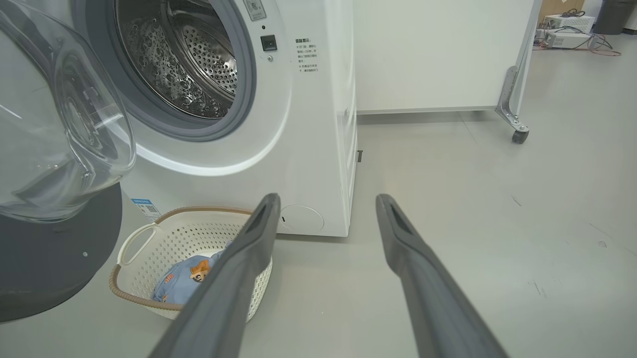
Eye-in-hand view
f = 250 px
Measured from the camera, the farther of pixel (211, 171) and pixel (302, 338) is pixel (211, 171).
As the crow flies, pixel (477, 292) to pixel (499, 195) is 12.7 inches.
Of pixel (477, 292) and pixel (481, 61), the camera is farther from pixel (481, 61).
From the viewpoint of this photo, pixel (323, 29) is 12.8 inches away.
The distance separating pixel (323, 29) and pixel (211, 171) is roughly 13.9 inches.
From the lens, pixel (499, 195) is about 25.7 inches away.
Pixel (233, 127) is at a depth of 18.1 inches.
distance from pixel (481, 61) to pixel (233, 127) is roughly 35.9 inches
